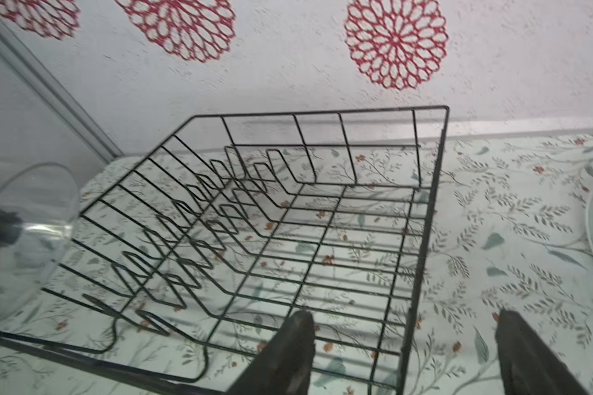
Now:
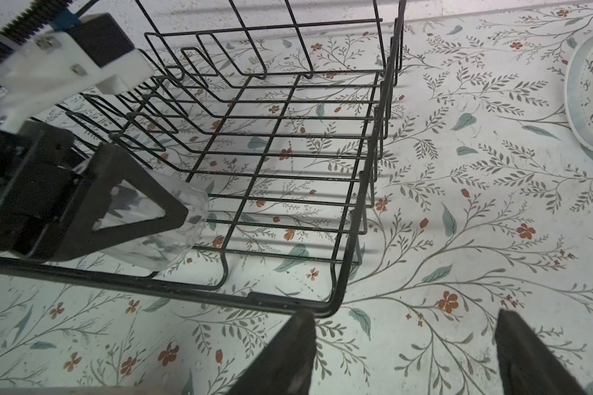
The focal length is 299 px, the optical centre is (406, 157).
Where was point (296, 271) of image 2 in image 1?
[333, 388]
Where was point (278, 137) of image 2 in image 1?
[324, 244]
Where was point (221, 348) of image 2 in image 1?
out of view
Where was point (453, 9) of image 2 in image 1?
[480, 129]
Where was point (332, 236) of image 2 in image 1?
[369, 353]
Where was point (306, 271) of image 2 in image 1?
[342, 388]
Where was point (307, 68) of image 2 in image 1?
[351, 177]
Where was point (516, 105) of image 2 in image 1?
[541, 229]
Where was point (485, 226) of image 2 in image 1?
hidden
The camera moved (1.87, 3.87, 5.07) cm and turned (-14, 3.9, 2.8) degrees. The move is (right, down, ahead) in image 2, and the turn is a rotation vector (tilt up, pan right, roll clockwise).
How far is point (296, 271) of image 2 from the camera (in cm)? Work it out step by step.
In image 1: (333, 388)
Lens distortion: small, but non-square pixels can throw off triangulation
Depth ≈ 28.0 cm
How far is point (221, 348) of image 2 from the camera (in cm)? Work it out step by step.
In image 1: out of view, so can't triangulate
Depth ≈ 25.4 cm
